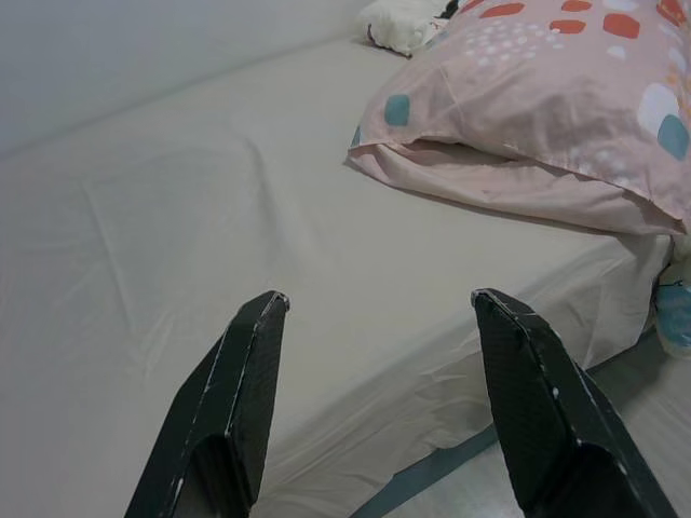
> Need depth of the spot at pixel x=650, y=405 from the camera.
about 31.5 inches
> What is the depth value of the spot at pixel x=342, y=431?
about 16.9 inches
> Measured from the camera, is the spot at pixel x=297, y=198 farther than the spot at pixel x=385, y=276? Write 1 for yes and 0 for no.
1
> Now find how far the spot at pixel x=96, y=215 is from the spot at pixel x=485, y=299.
about 29.6 inches
> Find out if the spot at pixel x=198, y=438 is farther than 4 inches from the camera
Write 1 for yes and 0 for no.
0
